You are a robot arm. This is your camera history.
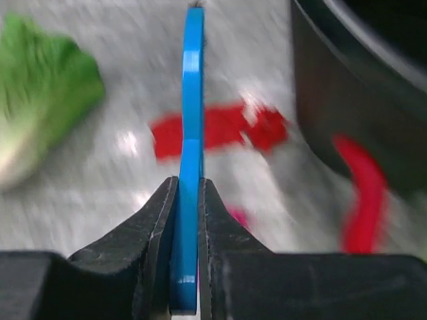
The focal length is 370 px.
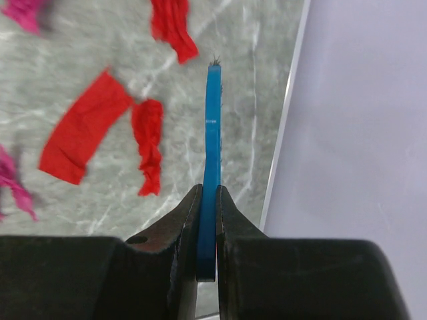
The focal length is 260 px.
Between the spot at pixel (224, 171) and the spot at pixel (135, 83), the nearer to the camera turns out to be the spot at pixel (135, 83).
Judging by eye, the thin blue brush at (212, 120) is 15.8 centimetres from the camera.
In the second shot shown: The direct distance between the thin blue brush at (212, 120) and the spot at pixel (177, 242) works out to 10.0 centimetres.
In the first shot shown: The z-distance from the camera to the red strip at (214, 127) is 38.7 centimetres.
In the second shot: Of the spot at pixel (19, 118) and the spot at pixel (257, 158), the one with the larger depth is the spot at pixel (257, 158).
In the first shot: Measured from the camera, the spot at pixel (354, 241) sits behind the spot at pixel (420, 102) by 9.8 centimetres.
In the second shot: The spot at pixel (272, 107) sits 34.7 centimetres from the camera.
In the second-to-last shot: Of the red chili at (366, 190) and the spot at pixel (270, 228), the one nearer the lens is the red chili at (366, 190).
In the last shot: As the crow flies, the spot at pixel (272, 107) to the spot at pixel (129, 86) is 18.0 centimetres.
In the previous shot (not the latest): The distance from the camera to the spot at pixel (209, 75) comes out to 40.2 centimetres.
